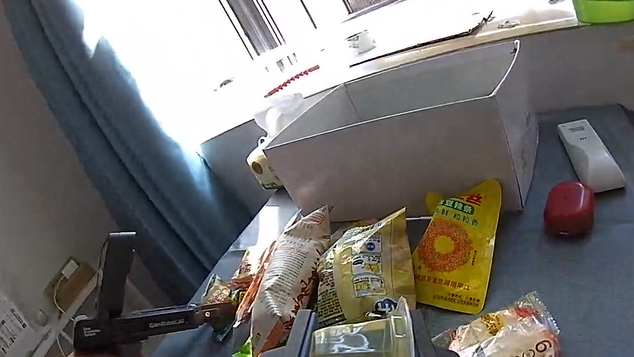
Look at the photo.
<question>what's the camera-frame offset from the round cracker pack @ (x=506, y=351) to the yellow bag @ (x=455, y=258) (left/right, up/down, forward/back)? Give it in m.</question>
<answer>0.013 meters left, 0.053 meters up and 0.084 meters forward.</answer>
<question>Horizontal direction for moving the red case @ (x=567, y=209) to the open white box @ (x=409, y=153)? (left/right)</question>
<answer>Left.</answer>
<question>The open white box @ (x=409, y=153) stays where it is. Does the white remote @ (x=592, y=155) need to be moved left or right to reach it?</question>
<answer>Left.</answer>
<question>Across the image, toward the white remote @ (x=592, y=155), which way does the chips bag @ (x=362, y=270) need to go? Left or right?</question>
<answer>Right.</answer>
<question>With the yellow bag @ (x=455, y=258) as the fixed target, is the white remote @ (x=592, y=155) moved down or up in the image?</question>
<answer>Down.</answer>
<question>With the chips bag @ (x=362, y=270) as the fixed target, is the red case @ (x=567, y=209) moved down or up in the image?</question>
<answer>Down.</answer>
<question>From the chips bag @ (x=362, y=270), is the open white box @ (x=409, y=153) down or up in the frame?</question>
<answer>Up.</answer>
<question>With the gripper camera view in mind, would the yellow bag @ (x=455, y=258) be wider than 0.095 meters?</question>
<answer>No.</answer>
